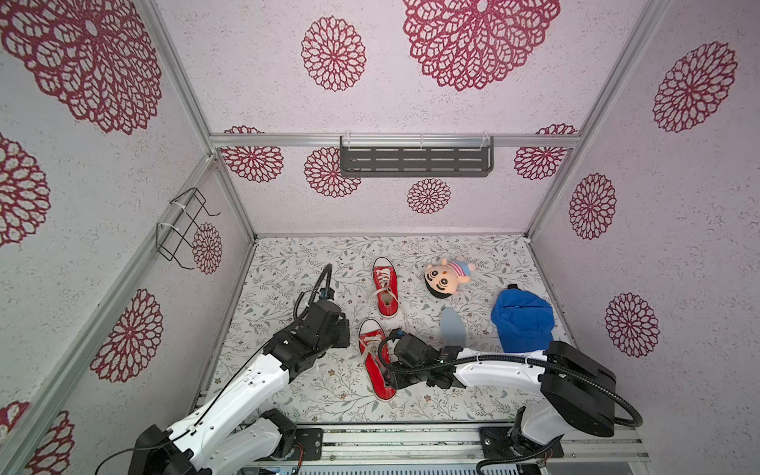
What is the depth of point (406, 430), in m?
0.79
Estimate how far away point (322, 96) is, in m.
0.86
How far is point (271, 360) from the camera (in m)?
0.53
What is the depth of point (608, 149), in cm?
86.7
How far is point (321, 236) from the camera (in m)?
1.24
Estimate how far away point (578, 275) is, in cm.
100.0
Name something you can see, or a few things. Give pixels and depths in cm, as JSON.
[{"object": "cartoon boy plush doll", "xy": [442, 279], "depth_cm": 99.2}]
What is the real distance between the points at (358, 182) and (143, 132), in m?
0.62
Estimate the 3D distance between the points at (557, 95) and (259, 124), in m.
0.90
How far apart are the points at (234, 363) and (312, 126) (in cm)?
77.0
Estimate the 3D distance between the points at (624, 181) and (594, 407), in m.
0.68
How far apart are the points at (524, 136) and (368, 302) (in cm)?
74.9
